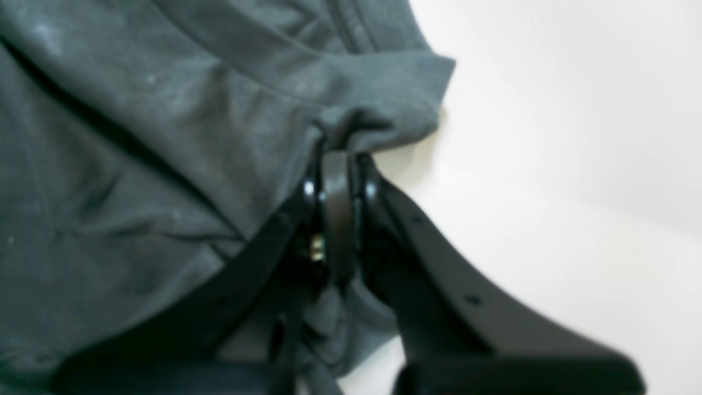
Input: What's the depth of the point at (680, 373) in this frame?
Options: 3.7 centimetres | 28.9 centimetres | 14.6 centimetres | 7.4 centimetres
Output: 14.6 centimetres
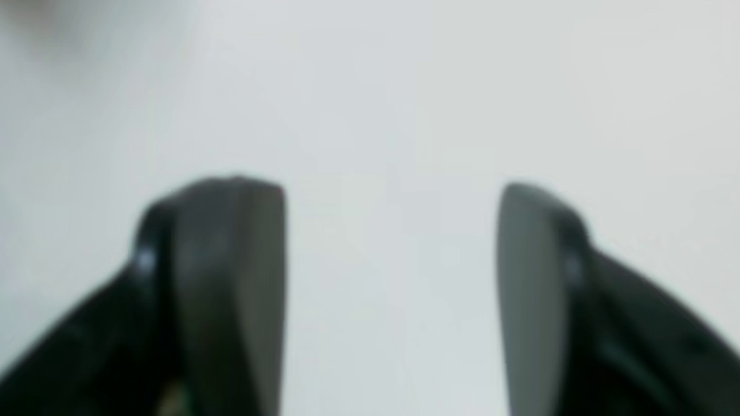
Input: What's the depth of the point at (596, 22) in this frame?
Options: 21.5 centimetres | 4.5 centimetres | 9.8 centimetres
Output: 21.5 centimetres
